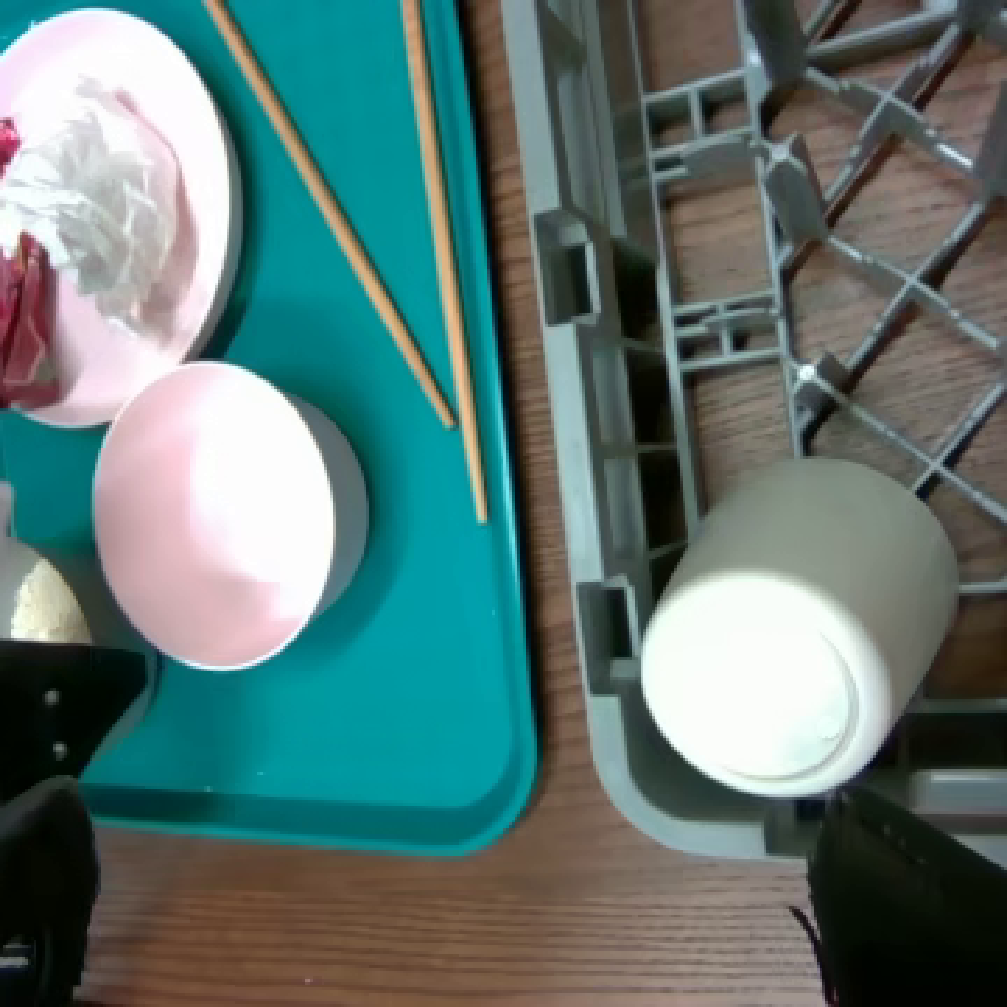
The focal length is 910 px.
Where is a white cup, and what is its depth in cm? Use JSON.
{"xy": [804, 613], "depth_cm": 19.6}
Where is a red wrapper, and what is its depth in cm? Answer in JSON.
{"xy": [1, 281], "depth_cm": 42.8}
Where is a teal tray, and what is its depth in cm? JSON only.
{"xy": [356, 745], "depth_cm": 38.5}
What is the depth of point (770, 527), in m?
0.217
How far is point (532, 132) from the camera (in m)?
0.231
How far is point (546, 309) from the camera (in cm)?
23.2
